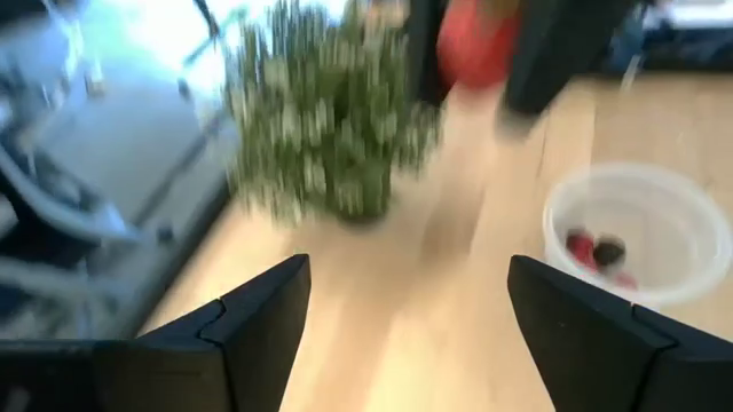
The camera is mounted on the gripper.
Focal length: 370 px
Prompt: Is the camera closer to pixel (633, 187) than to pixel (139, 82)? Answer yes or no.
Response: Yes.

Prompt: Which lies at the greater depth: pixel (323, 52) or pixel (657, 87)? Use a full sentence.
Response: Of pixel (323, 52) and pixel (657, 87), the one with the larger depth is pixel (657, 87).

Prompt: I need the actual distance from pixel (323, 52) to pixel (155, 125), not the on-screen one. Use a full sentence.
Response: The actual distance between pixel (323, 52) and pixel (155, 125) is close to 2276 mm.

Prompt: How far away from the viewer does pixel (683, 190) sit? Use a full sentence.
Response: The range from the camera to pixel (683, 190) is 250 mm.

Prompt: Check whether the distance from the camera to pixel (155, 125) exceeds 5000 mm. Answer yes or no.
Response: No.

